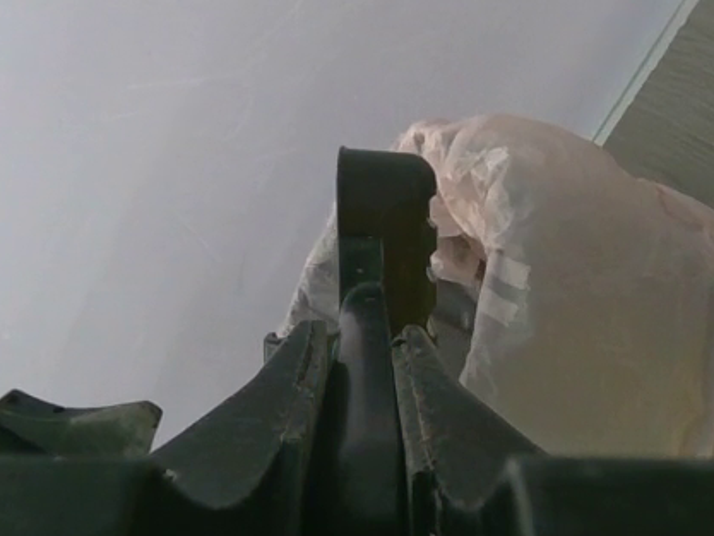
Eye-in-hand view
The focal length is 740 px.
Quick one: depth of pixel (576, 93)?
around 76 centimetres
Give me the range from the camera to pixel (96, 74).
around 65 centimetres
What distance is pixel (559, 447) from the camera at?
around 29 centimetres
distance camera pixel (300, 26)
around 67 centimetres
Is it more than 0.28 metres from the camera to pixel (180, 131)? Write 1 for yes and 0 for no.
1
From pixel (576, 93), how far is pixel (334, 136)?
around 26 centimetres
